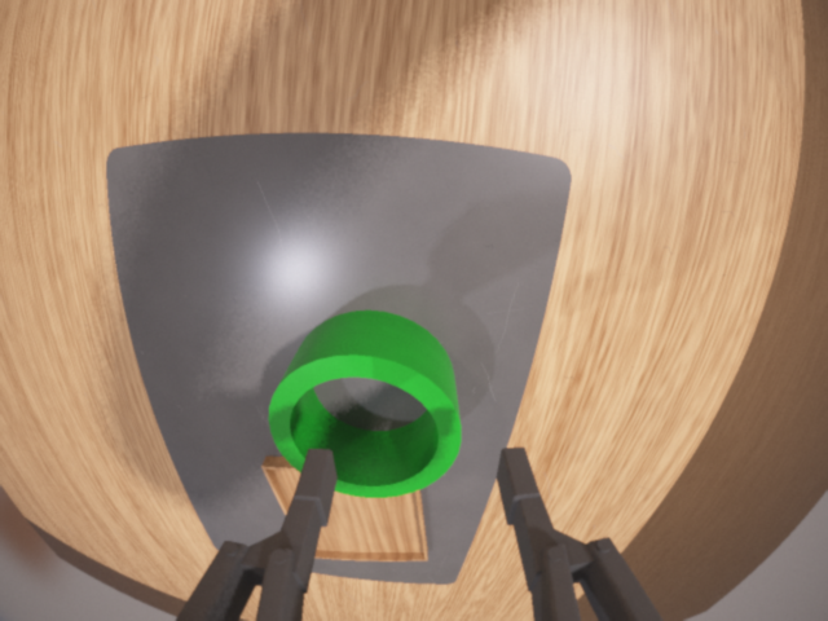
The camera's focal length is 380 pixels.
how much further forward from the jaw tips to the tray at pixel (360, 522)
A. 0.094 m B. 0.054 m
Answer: A. 0.094 m
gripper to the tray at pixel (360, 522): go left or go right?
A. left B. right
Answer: A. left
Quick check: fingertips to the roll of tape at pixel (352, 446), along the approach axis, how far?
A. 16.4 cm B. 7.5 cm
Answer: B. 7.5 cm
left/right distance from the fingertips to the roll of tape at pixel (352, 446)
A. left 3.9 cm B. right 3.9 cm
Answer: A. left 3.9 cm
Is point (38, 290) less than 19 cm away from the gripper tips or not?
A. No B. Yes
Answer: A. No
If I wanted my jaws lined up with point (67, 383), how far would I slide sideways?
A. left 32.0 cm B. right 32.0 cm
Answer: A. left 32.0 cm
